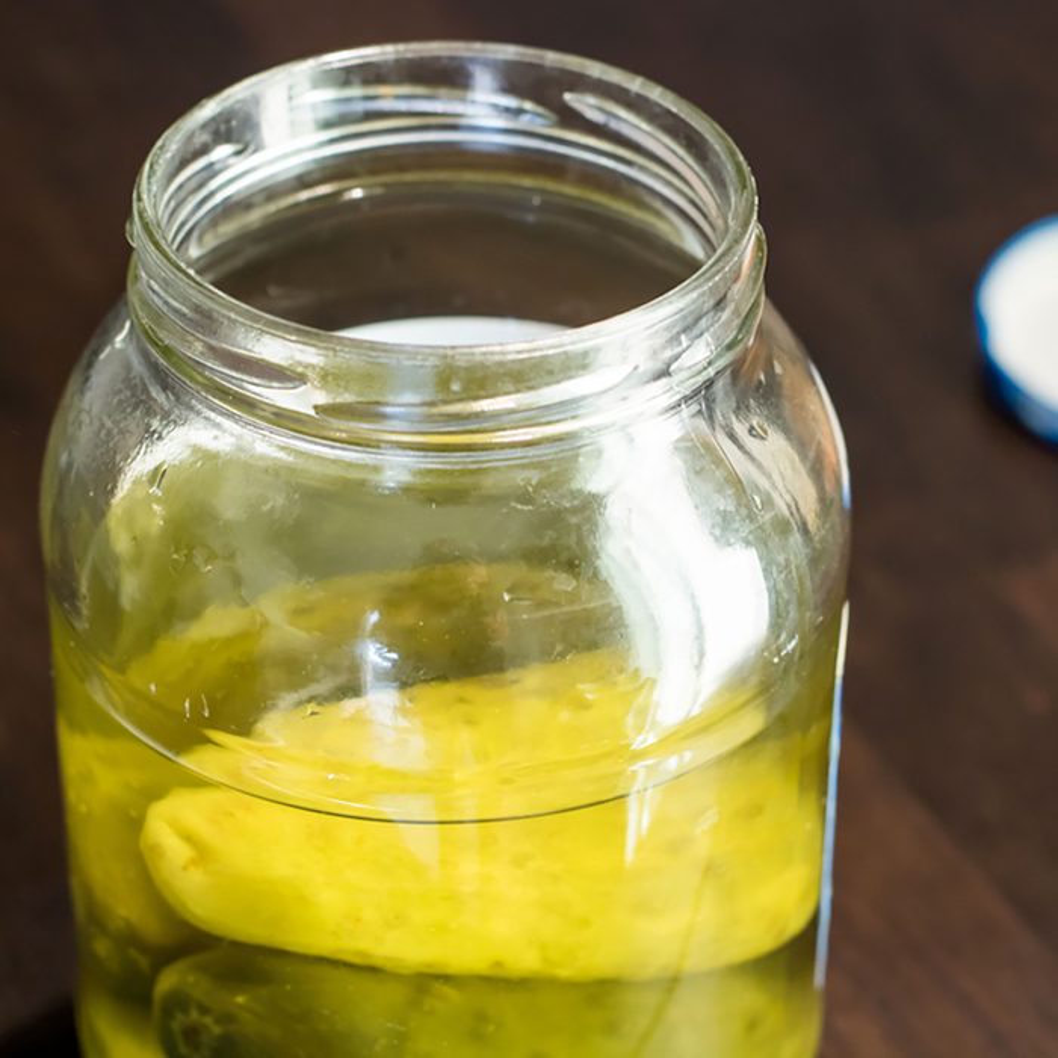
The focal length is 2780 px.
- The jar rim at (523, 349) — depth?
A: 69.4 centimetres
B: 33.8 centimetres
- B
- Tell me the distance from the camera to the pickle at (510, 869).
A: 69.2 centimetres
B: 36.3 centimetres
- B
- How far does the spot at (188, 623) lie from the point of view of this shot?
A: 24.4 centimetres
B: 37.1 centimetres
C: 16.0 centimetres
D: 10.5 centimetres
- B
- Now find how far the jar rim at (523, 349) is from the spot at (771, 620).
A: 29.9 centimetres
B: 64.9 centimetres
C: 6.3 centimetres
D: 13.8 centimetres
- C
- What's the depth to the spot at (726, 821)?
A: 37.8 centimetres
B: 78.8 centimetres
C: 8.7 centimetres
D: 18.1 centimetres
- A
- Estimate the distance from the camera to the spot at (771, 620).
A: 108.7 centimetres
B: 64.2 centimetres
C: 184.0 centimetres
D: 37.9 centimetres
- D
- What's the depth to the spot at (272, 118)?
A: 40.1 centimetres
B: 76.3 centimetres
- A
